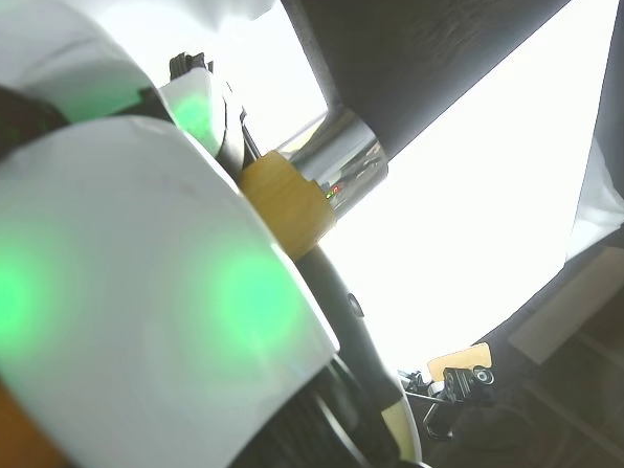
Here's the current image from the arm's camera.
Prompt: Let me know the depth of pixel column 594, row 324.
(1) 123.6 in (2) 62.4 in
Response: (2)

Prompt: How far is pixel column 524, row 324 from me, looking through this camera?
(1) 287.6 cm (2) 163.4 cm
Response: (2)

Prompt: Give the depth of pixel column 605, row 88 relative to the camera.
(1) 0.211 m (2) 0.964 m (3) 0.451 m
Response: (3)

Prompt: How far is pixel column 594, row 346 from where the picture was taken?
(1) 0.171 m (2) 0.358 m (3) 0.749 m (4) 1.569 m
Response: (4)

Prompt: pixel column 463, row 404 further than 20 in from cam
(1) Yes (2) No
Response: (2)

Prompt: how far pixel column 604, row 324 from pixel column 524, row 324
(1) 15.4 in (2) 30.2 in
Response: (1)

